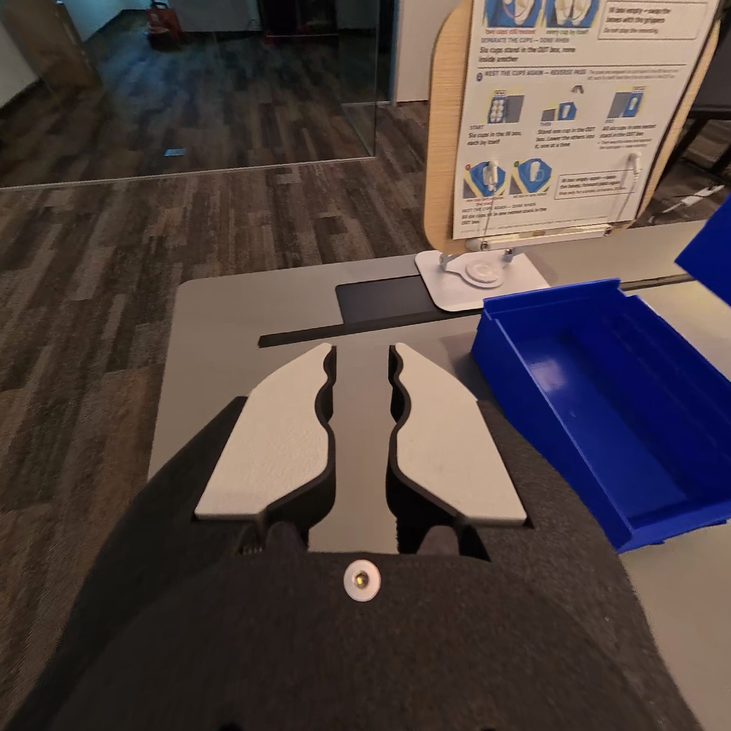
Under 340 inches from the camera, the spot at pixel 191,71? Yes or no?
yes

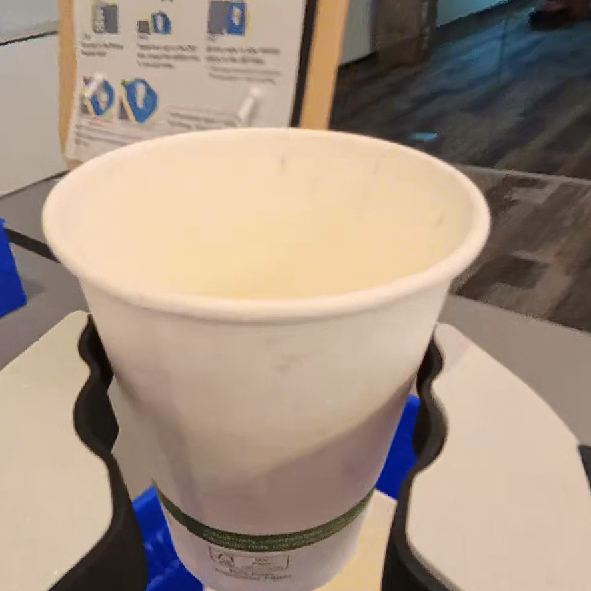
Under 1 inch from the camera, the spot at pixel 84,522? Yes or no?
no

